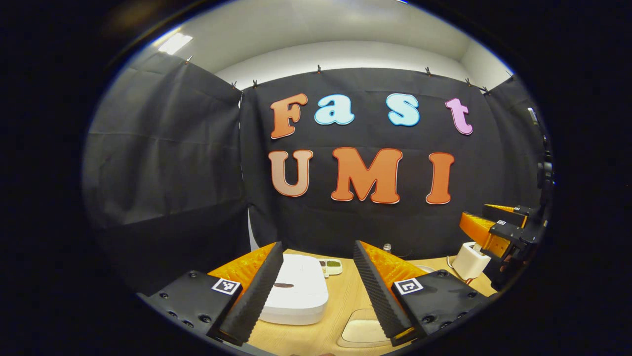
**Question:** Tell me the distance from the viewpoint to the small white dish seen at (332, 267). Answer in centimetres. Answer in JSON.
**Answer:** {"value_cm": 70.9}

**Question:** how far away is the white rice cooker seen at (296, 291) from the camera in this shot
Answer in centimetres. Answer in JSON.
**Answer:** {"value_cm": 45.6}

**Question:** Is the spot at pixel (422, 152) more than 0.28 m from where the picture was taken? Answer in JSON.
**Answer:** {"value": true}

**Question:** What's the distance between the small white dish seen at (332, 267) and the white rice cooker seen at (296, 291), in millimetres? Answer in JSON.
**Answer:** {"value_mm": 299}

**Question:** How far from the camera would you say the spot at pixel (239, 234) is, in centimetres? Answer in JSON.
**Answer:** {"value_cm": 104.4}

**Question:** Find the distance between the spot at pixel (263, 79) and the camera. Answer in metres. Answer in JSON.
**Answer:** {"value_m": 1.106}

